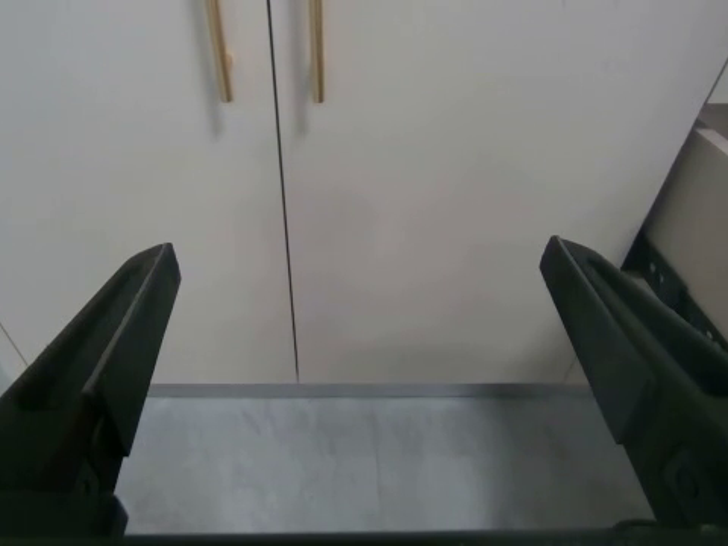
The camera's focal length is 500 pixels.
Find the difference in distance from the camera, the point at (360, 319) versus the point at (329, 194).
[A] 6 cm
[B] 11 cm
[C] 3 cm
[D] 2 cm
B
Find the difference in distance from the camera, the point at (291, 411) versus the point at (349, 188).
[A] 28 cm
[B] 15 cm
A
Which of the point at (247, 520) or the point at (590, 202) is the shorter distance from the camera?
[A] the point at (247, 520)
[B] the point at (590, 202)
B
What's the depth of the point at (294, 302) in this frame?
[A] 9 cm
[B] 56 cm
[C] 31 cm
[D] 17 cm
B
